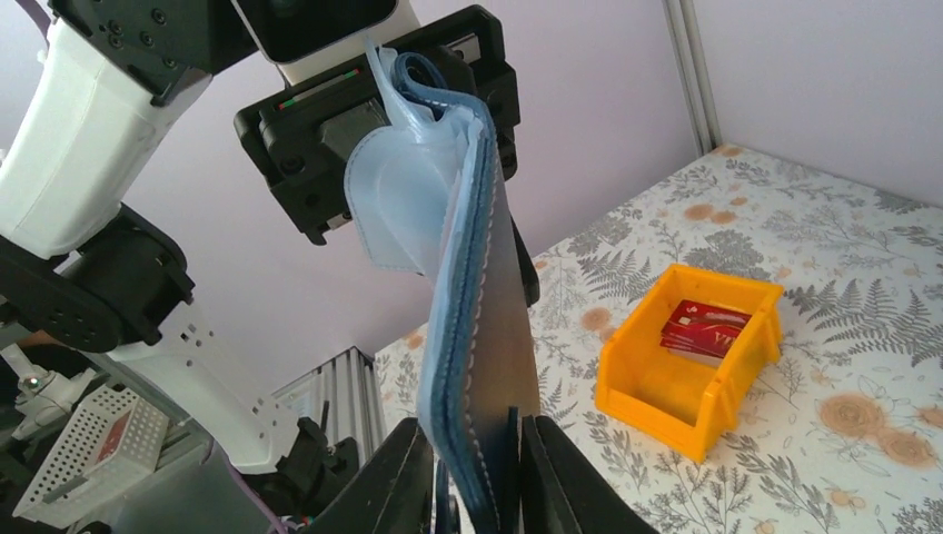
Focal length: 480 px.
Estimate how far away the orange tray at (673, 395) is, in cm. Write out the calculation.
Real size ≈ 18.2 cm
Edge pixels: (642, 430), (738, 277)
Size in pixels = √((738 - 642)² + (430 - 277)²) = 181 px
Distance from the camera = focal length × real size / size in pixels = 480 × 18.2 / 181 = 48.3 cm
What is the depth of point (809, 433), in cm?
42.0
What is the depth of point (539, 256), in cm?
80.9
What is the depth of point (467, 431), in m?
0.063
